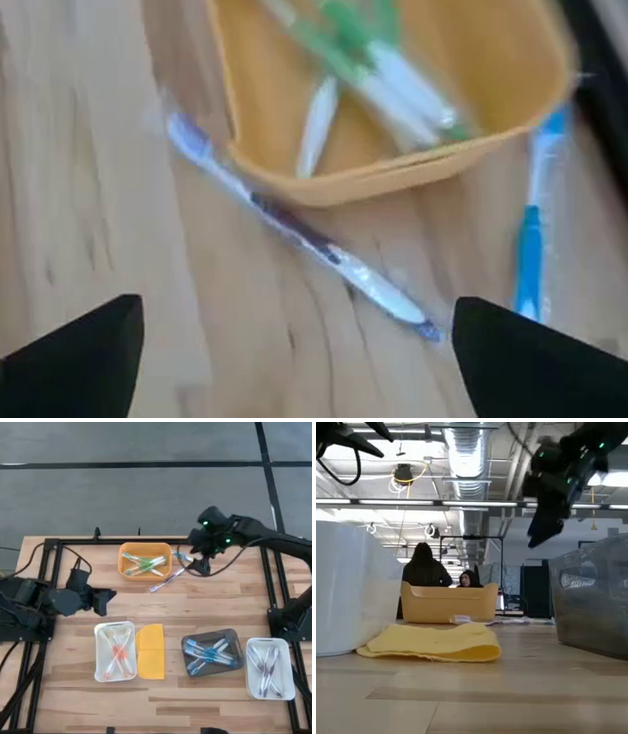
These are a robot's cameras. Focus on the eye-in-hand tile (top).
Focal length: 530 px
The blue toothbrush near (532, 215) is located 8.2 inches from the end effector's fingertips.
